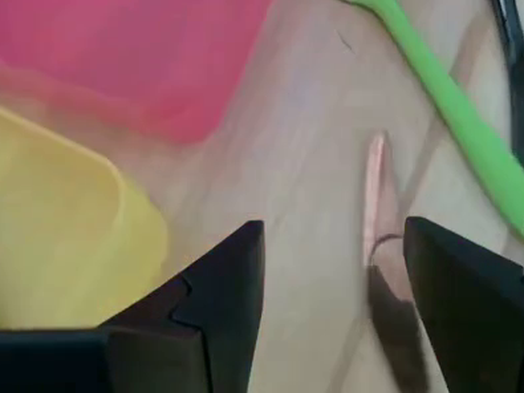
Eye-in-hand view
Looking down the gripper's axis, how far ahead of the tips is the copper-coloured utensil at (374, 202)? Reply in plain English.

Projected onto the approach axis, the distance from the fingertips to the copper-coloured utensil at (374, 202) comes to 81 millimetres.

Estimate how far the copper-coloured utensil at (374, 202) sits to the left or right of the gripper tips. Reply in plain English.

The left-right offset of the copper-coloured utensil at (374, 202) with respect to the end effector is 27 millimetres to the right.

